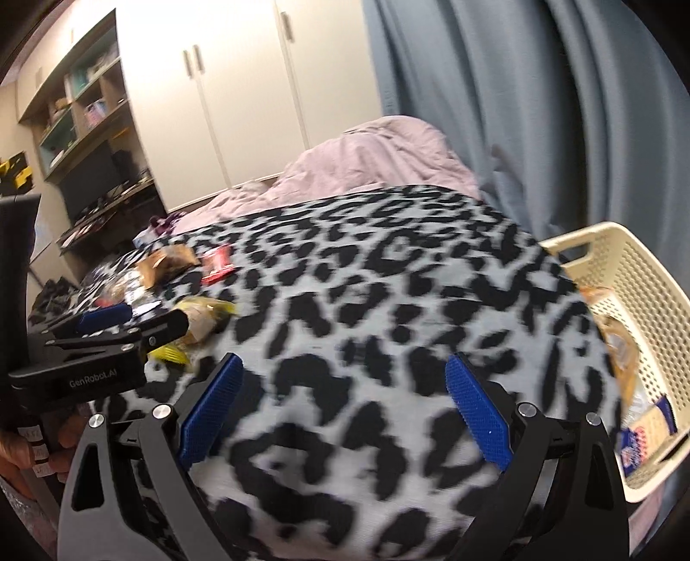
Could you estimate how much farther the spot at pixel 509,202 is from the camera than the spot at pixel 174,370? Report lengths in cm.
roughly 34.8 centimeters
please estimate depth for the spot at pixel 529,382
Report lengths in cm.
roughly 10.9 centimeters
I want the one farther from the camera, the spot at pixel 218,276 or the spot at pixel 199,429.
the spot at pixel 218,276
